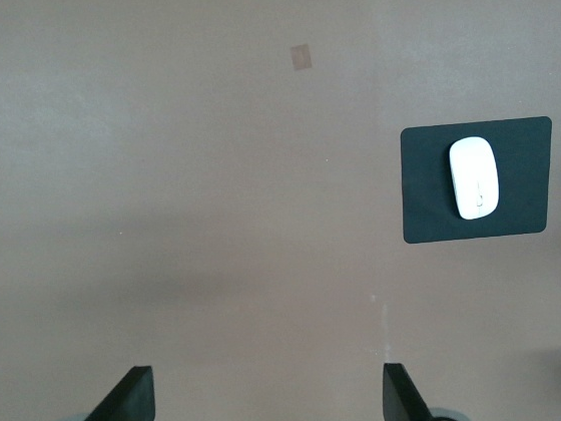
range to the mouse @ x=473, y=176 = 51 cm
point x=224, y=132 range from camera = 53 cm
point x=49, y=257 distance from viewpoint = 57 cm
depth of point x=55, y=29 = 51 cm
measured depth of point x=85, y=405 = 61 cm
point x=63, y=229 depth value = 56 cm
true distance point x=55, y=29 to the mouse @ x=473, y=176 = 58 cm
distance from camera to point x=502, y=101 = 51 cm
